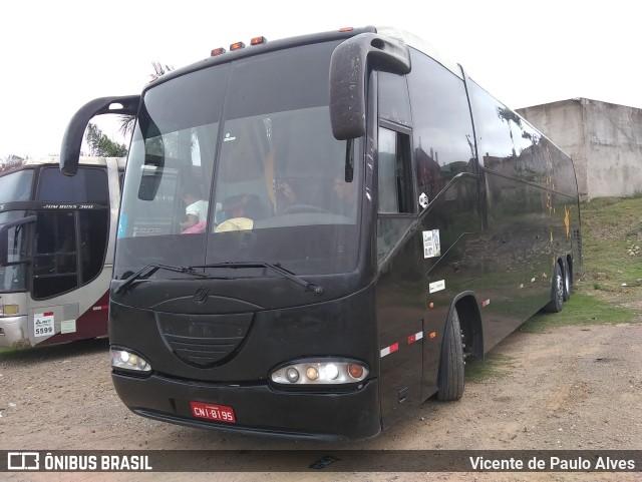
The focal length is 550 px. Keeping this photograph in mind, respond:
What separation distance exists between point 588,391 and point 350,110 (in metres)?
4.18

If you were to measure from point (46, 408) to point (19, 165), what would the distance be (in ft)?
15.1

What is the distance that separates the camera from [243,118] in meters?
4.06

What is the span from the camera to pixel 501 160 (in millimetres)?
7062

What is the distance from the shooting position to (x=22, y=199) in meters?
8.55

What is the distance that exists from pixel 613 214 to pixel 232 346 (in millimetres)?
18193

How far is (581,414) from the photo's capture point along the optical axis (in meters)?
4.95

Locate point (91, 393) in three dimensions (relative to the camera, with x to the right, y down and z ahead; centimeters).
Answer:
(-276, 184, 660)

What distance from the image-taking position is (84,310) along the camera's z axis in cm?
902

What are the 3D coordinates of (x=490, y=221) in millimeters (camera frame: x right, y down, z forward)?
(1922, -217, 6227)

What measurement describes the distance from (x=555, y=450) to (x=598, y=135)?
17.9 metres

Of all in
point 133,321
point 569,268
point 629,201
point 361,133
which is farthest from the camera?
point 629,201

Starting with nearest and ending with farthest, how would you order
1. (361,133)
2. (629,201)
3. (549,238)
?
(361,133) → (549,238) → (629,201)

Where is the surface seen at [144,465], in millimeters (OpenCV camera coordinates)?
(-1371, 1750, 4266)

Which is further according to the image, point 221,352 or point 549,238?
point 549,238

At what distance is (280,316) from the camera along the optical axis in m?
3.52

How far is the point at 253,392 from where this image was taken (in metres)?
3.61

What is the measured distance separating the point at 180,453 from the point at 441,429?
2.21 m

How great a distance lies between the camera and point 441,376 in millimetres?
4961

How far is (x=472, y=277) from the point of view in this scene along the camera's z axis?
5.60 meters

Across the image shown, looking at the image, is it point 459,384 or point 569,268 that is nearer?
point 459,384

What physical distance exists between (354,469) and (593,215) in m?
17.5

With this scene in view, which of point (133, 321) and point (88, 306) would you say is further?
point (88, 306)
